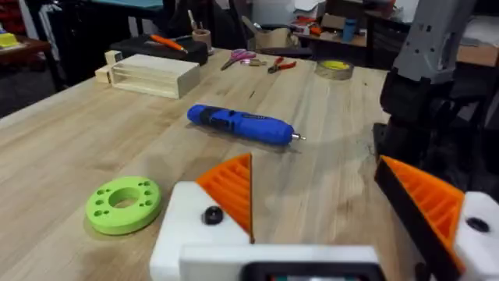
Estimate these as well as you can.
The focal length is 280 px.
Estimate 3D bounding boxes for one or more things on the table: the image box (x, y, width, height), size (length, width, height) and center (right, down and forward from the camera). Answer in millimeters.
- lime green ring: [86, 176, 75, 59], [86, 82, 21], [-155, 83, 358] mm

